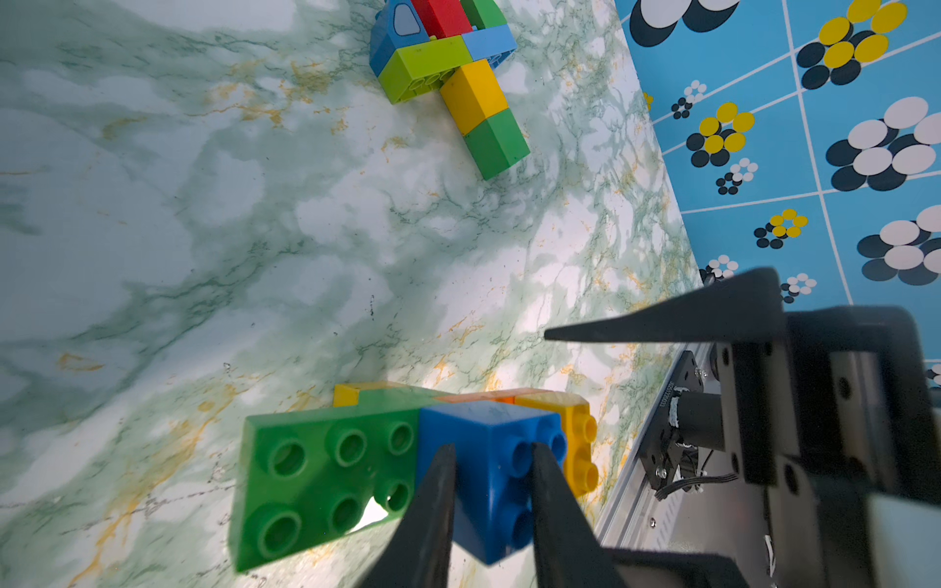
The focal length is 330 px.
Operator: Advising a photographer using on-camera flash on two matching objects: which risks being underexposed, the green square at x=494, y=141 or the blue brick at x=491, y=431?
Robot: the green square
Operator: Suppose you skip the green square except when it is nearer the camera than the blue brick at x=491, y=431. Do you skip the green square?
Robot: yes
